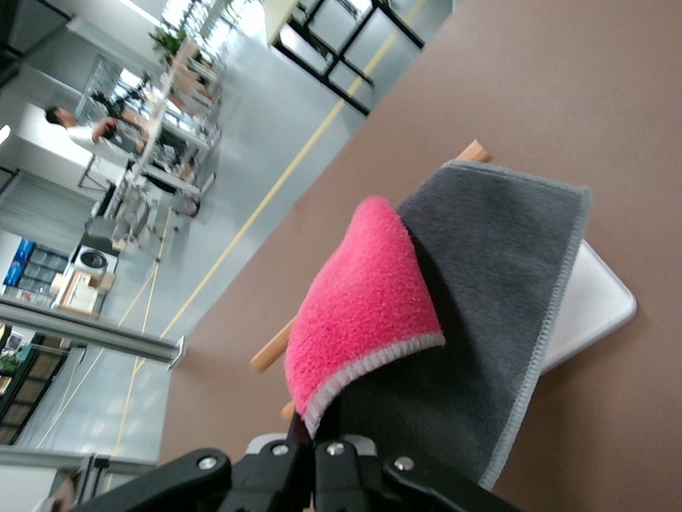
the depth at the cloth located at <416, 321>? Tell me briefly.
Answer: The z-distance from the camera to the cloth located at <416, 321> is 155 mm.
At what distance from the camera does the surface at <645, 355> appear? Tell me briefly.
Answer: From where the picture was taken, the surface at <645, 355> is about 242 mm away.
From the camera, how far is the white tray located at <593, 303>? Tell me briefly.
Answer: The distance from the camera to the white tray located at <593, 303> is 273 mm.
How far is the surface at <447, 158> from where the picture was taken? Tell me briefly.
Answer: In camera coordinates, the surface at <447, 158> has a depth of 449 mm.
